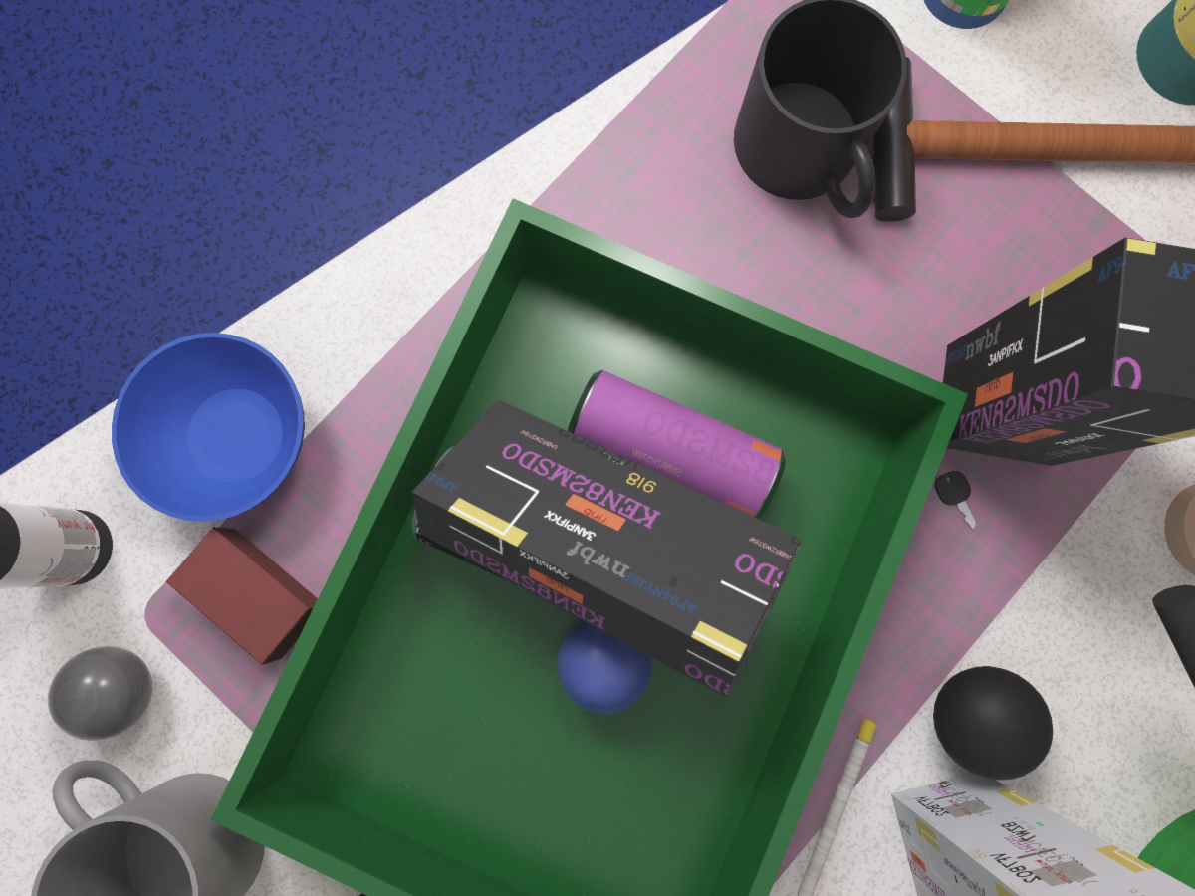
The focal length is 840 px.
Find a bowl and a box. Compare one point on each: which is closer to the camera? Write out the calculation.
Bowl: pixel (207, 427), depth ≈ 56.9 cm
Box: pixel (608, 542), depth ≈ 45.0 cm
Compare the depths: 45.0 < 56.9
Closer to the camera: box
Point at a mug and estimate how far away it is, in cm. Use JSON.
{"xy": [821, 88], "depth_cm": 60.2}
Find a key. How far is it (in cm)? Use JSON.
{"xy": [955, 493], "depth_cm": 56.5}
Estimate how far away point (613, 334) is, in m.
0.579
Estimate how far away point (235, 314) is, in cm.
134.1
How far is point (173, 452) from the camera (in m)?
0.559
